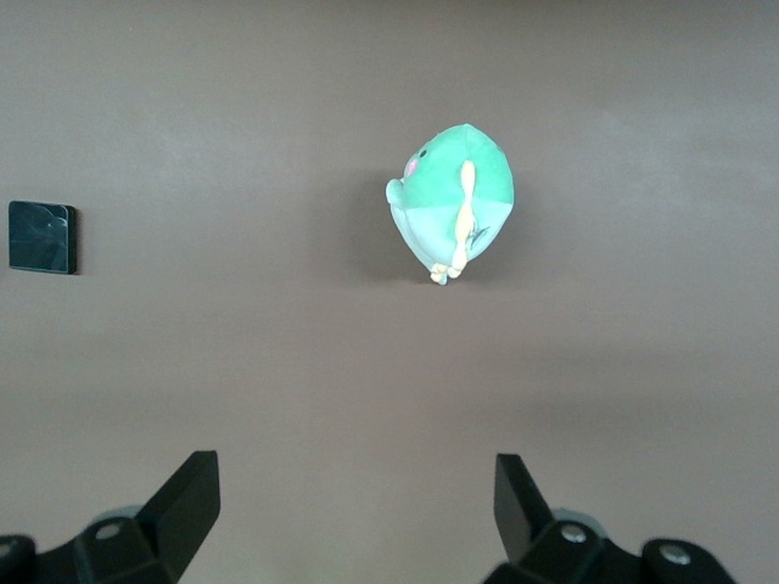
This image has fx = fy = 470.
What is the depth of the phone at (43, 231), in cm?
57.4
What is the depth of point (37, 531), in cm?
63.9
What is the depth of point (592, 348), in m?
0.61
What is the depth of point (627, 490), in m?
0.64
